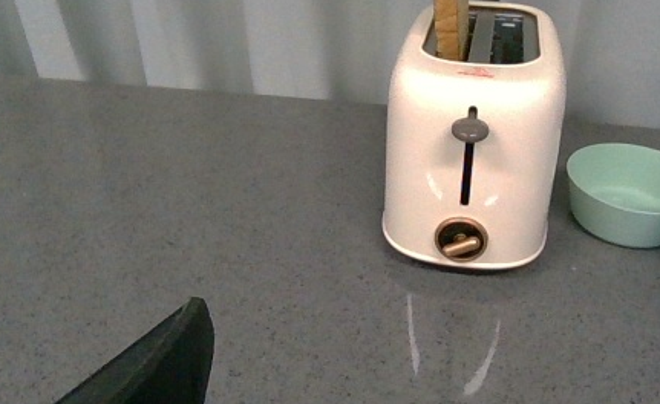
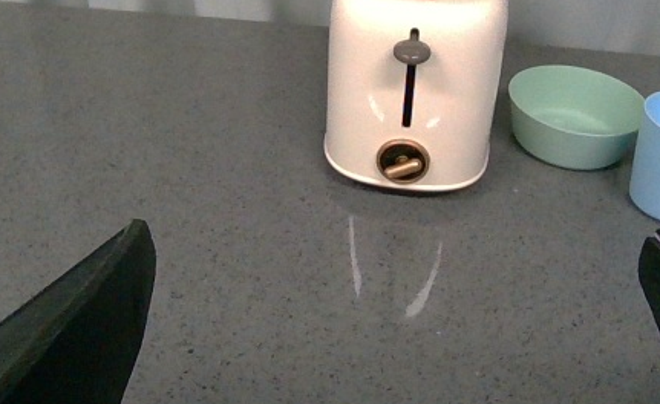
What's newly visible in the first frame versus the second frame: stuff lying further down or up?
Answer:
up
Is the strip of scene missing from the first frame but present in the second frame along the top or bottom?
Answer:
bottom
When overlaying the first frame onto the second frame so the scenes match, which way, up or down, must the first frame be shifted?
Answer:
up
